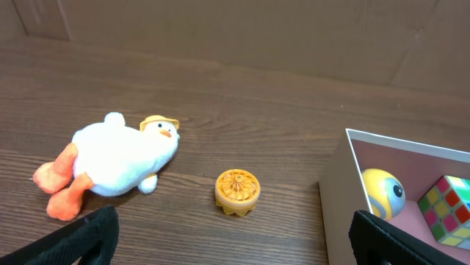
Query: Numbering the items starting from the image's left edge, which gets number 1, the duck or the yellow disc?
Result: the duck
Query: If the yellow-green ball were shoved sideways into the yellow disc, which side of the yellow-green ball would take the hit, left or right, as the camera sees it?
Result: left
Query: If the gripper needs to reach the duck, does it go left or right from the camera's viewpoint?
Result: left
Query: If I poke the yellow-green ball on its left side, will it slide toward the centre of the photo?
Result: no
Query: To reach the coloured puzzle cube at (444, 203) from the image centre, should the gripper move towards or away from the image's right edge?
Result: towards
